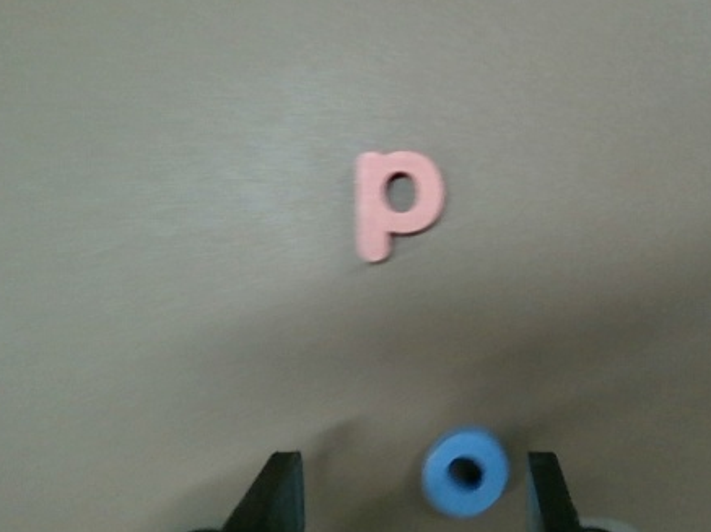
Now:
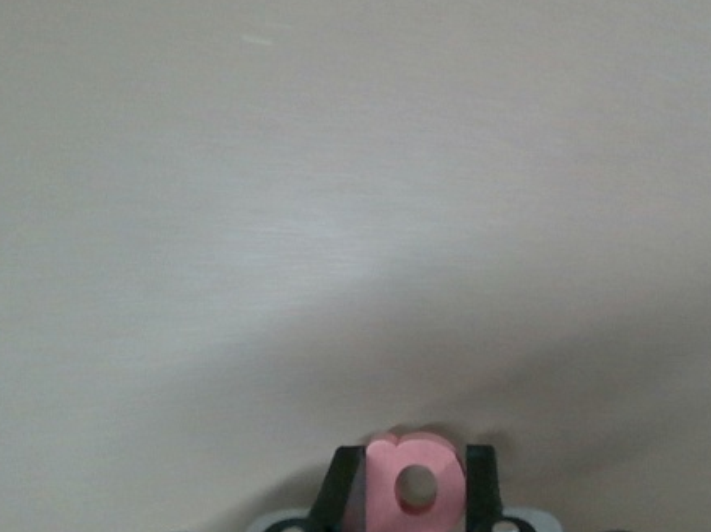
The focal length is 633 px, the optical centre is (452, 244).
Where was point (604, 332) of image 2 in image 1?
[530, 63]
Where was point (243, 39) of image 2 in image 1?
out of view
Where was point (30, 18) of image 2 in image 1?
out of view
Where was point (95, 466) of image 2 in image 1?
[63, 142]
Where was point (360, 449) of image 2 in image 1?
on the gripper
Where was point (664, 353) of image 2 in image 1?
[583, 87]
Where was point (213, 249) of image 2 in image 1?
out of view
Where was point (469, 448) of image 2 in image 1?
on the gripper
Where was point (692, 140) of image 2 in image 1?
out of view
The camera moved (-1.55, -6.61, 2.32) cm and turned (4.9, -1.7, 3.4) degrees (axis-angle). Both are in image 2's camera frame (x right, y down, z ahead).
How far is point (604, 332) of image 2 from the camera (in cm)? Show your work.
Match in image 1: (530, 63)
Lens distortion: small
With the camera's turn undone = (530, 63) rotated by (-4.9, 1.7, -3.4) degrees = (538, 115)
Shift in y = 115 − 332 = -217 px
Pixels from centre = 115 − 244 = -129 px
Depth = (focal length × move down − pixels from centre × move ahead) ÷ shift = (633 × (-6.61) − (-129) × 2.32) ÷ (-217) = (-4184.13 − (-299.28)) ÷ (-217) = -3884.85 ÷ (-217) = 17.9 cm
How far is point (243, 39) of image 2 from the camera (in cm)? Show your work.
Match in image 1: out of view, so can't triangulate
Estimated depth ≈ 17.8 cm
